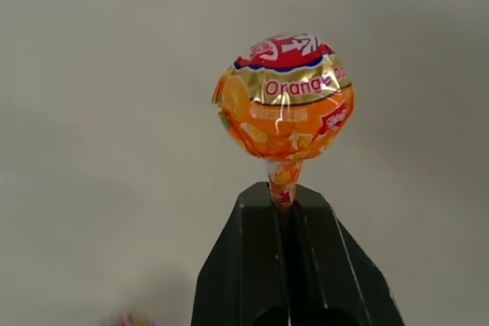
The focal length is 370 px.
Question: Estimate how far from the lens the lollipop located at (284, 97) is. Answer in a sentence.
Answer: It's roughly 2.8 in from the lens.

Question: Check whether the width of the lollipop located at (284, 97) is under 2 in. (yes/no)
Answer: yes

